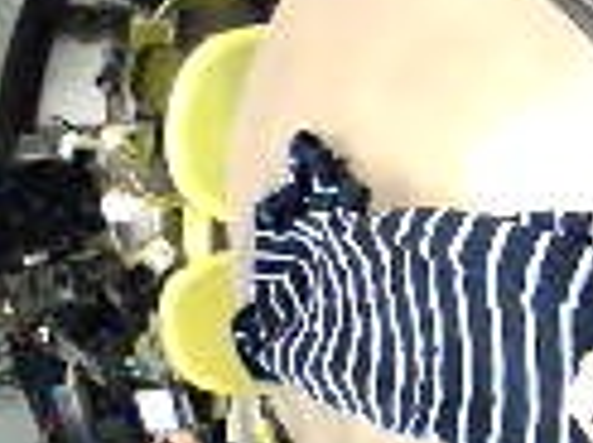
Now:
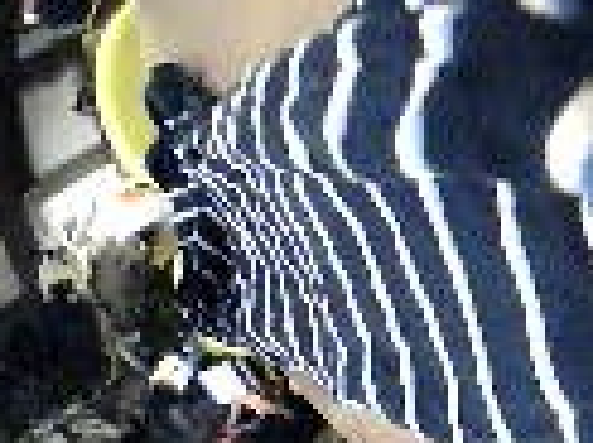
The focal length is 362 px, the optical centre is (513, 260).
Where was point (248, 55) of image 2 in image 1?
[426, 180]
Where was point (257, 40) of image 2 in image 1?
[442, 177]
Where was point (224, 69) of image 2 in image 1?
[388, 174]
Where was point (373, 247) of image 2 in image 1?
[502, 331]
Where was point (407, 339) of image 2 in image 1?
[504, 390]
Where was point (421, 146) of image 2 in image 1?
out of view
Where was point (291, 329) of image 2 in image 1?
[372, 375]
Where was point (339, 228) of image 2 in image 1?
[479, 315]
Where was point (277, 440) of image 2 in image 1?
out of view
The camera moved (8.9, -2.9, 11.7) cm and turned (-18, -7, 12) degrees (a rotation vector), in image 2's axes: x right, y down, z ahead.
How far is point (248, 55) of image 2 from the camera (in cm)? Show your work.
Match in image 1: (426, 180)
Lens distortion: too large to triangulate
Estimated depth ≈ 15.9 cm
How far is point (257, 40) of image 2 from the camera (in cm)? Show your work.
Match in image 1: (442, 177)
Lens distortion: too large to triangulate
Estimated depth ≈ 14.8 cm
